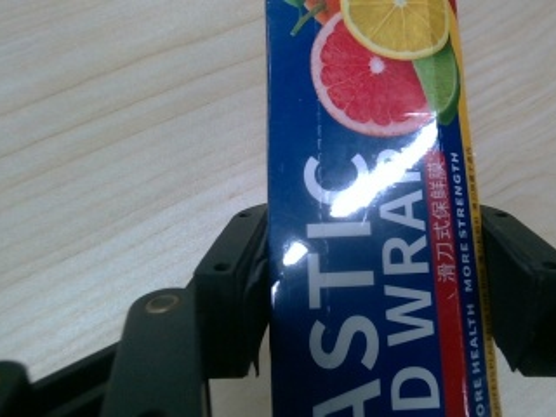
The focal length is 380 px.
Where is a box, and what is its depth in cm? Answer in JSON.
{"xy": [381, 343], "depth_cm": 6.6}
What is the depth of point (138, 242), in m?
0.122
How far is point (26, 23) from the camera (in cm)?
12.9
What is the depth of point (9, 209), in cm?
11.8
